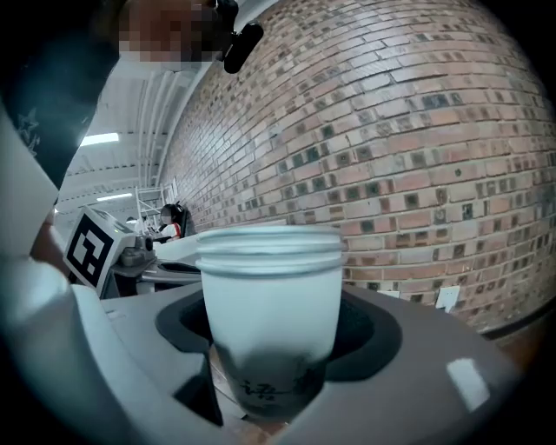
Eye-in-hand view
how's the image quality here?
it's a bit soft, with strong fisheye distortion and dark corners.
am i right that pixel [387, 282] is further from camera than pixel [174, 148]
no
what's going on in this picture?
a fisheye view shows a gripper around something pale and cup-shaped with a ridged rim, with a brick wall behind it.
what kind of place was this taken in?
an indoor room with a brick wall
How much distance separates the camera from the cups @ [270, 305]? Use inches. No need to be exact.
2
Which is closer: pixel [175, 146], pixel [266, 105]?
pixel [266, 105]
Need depth of pixel [360, 202] from the camera. Use inches. No need to be exact.
15
